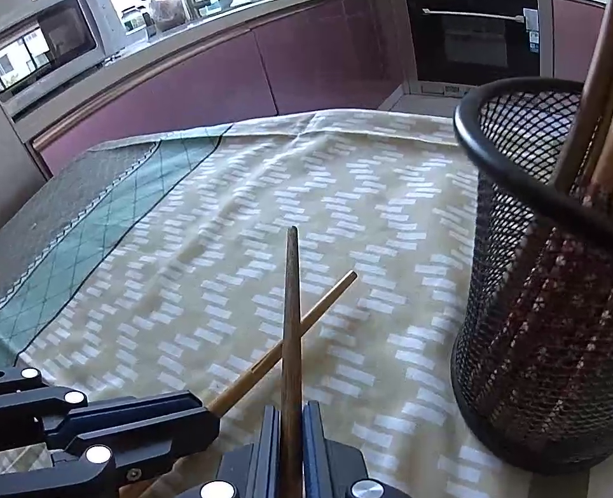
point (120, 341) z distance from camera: 18.6 cm
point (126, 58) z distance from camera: 70.6 cm
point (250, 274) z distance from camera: 20.2 cm
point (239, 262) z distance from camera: 21.1 cm
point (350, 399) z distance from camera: 13.7 cm
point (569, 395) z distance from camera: 8.2 cm
